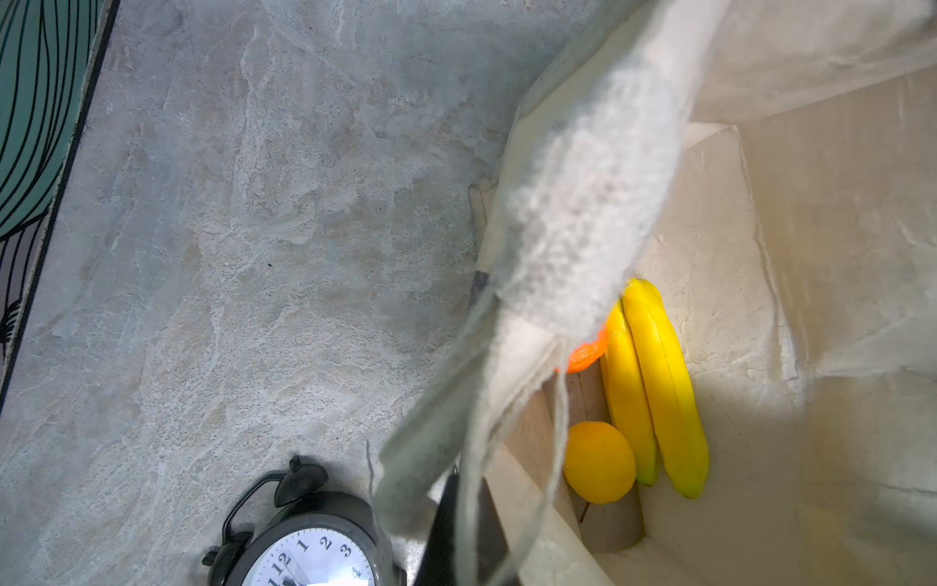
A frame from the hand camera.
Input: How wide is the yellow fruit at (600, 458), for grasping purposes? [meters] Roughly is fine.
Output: 0.05 meters
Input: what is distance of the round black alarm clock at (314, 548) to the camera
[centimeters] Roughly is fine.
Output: 22 centimeters
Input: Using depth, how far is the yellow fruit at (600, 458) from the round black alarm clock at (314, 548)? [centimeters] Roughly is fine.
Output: 22 centimeters
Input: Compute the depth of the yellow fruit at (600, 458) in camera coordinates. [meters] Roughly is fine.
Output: 0.26 meters
